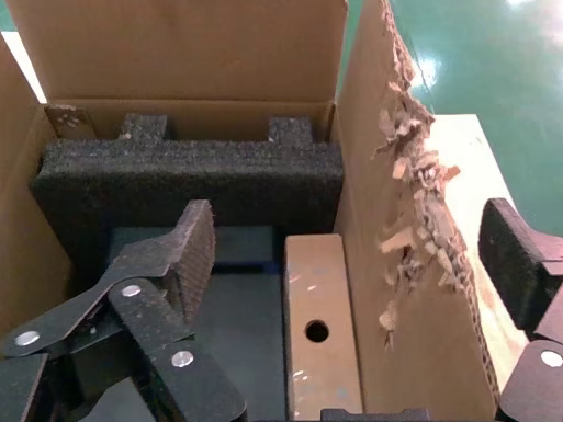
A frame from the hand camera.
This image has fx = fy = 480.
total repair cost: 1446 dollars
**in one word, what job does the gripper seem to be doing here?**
unpacking

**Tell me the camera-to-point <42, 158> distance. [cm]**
43.8

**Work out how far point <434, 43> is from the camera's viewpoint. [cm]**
163.8

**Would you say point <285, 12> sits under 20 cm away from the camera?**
nope

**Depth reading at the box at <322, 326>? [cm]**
38.9

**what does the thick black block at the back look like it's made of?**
it looks like it's made of foam.

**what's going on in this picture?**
a black two-fingered gripper is reaching over an open cardboard box with a torn edge, with dark foam and a brown piece with a round hole inside.

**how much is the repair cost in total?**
1446 dollars

